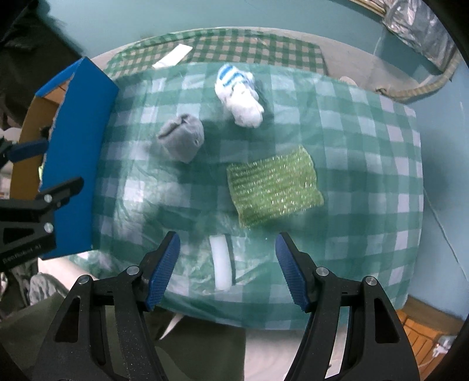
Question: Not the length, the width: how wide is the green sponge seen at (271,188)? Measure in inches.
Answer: around 2.7 in

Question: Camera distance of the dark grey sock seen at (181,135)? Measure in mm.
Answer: around 190 mm

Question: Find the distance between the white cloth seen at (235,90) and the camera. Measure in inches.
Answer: around 7.6 in

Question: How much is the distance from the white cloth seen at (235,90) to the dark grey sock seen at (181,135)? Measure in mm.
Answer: around 83 mm

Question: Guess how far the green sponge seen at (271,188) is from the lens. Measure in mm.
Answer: around 203 mm

